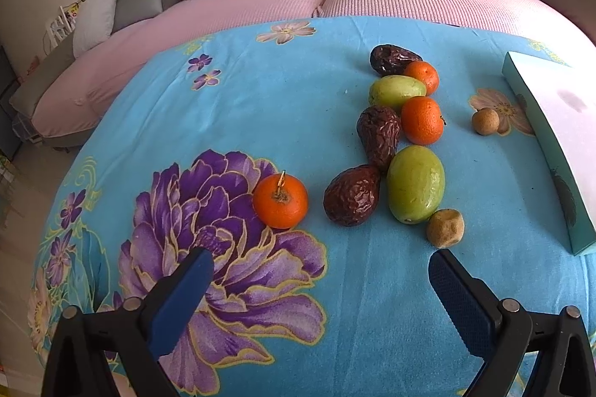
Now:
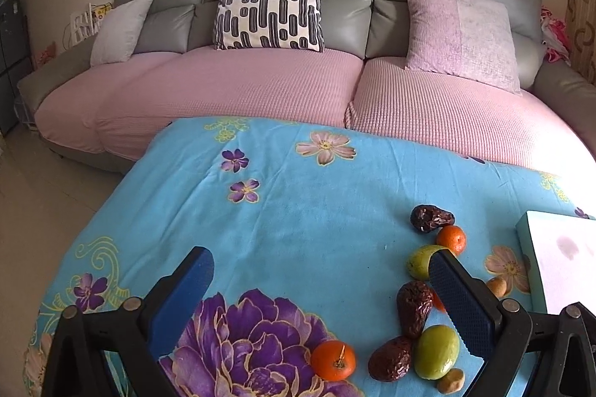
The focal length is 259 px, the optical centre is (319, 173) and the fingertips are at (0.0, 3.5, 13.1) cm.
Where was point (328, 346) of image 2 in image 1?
[268, 179]
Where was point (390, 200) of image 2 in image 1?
[351, 56]
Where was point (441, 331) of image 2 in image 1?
[413, 150]
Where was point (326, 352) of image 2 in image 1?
[265, 184]
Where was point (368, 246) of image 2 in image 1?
[327, 93]
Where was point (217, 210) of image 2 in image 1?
[181, 100]
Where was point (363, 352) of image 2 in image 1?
[320, 190]
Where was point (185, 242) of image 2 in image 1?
[153, 133]
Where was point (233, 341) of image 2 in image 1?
[182, 203]
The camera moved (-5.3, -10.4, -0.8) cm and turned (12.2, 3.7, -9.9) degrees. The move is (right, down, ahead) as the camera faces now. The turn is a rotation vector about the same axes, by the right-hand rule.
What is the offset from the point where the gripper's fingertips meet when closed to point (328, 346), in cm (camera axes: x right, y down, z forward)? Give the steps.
Match in image 1: (268, 179)
Lens distortion: too large to triangulate
Estimated depth ~ 17.0 cm
Right of the camera ~ 0.7 cm
Down from the camera ~ 13.6 cm
From the fingertips = (right, down, depth) - fingertips = (0.7, 13.6, 17.0) - (0.0, 3.5, 13.1) = (0.7, 10.1, 3.9) cm
Is that point where the fingertips would close? no
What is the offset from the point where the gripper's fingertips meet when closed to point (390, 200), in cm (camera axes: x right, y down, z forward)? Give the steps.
Match in image 1: (351, 56)
Lens distortion: too large to triangulate
Estimated depth ~ 31.9 cm
Right of the camera ~ 9.1 cm
Down from the camera ~ 3.4 cm
From the fingertips = (right, down, depth) - fingertips = (9.1, 3.4, 31.9) - (0.0, 3.5, 13.1) = (9.1, -0.1, 18.8) cm
Is that point where the fingertips would close? no
